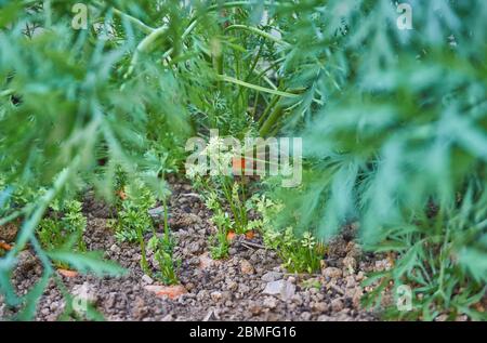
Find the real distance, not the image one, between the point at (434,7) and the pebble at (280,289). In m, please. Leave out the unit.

0.369

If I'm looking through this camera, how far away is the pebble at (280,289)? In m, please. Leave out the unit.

1.216

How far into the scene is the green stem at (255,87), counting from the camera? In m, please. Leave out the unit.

1.285

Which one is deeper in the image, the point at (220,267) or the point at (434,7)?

point at (220,267)

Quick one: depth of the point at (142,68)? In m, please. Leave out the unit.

1.096

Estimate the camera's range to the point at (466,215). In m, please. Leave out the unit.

1.079

